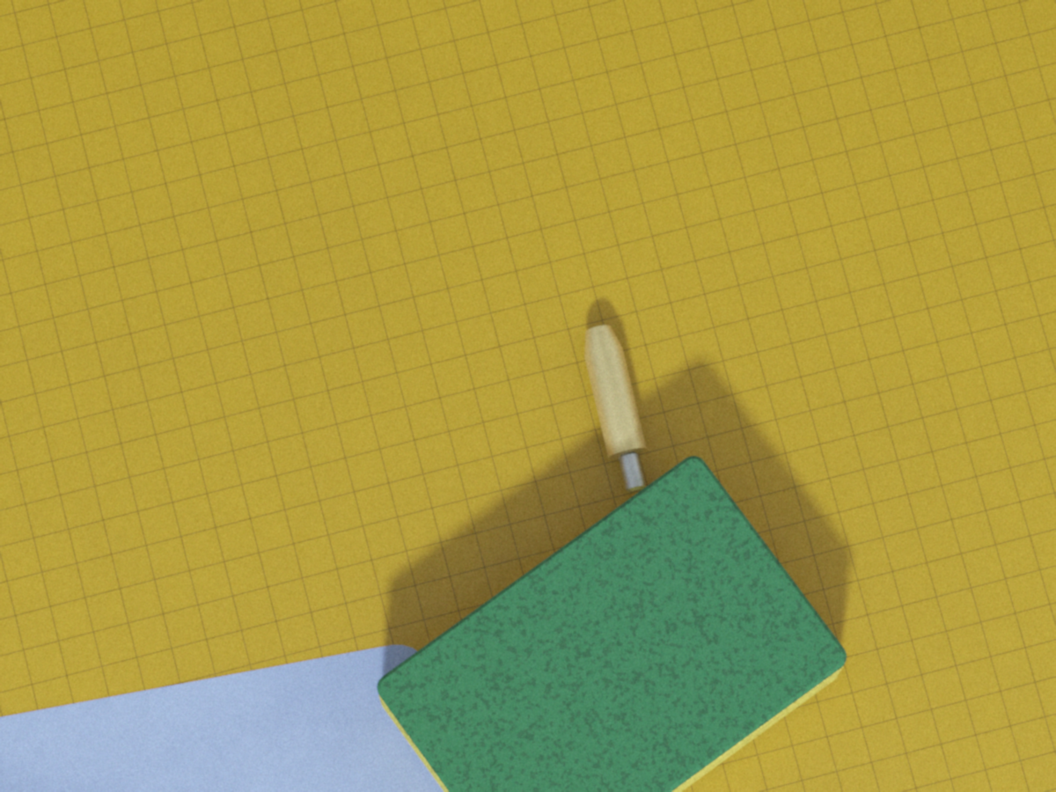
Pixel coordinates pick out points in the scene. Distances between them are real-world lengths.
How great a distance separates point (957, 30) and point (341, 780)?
278 millimetres

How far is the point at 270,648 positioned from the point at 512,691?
0.08 metres

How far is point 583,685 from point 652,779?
3.2cm

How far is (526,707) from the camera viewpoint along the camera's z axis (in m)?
1.14

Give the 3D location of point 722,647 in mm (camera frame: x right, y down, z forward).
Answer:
(53, 68, 1139)

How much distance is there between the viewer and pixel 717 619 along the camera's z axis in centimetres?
114.0

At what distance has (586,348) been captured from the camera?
3.868 feet

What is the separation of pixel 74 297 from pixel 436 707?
163mm

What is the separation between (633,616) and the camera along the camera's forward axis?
1.14m

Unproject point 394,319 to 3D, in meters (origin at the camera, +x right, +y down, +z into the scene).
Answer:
(-0.038, -0.022, 1.189)

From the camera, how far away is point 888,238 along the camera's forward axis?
119.3cm

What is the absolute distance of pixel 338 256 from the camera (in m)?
1.19

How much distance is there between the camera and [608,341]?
46.34 inches

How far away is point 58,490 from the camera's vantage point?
117.9 centimetres

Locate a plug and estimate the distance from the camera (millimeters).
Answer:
(615, 403), 1173 millimeters
